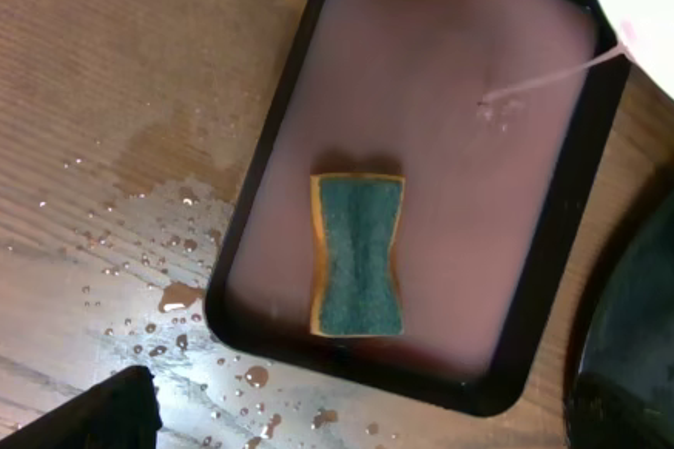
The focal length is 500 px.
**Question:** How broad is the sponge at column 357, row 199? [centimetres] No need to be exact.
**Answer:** 4 cm

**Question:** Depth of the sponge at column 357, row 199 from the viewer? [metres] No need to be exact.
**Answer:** 0.28 m

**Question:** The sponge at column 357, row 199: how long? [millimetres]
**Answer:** 90 mm

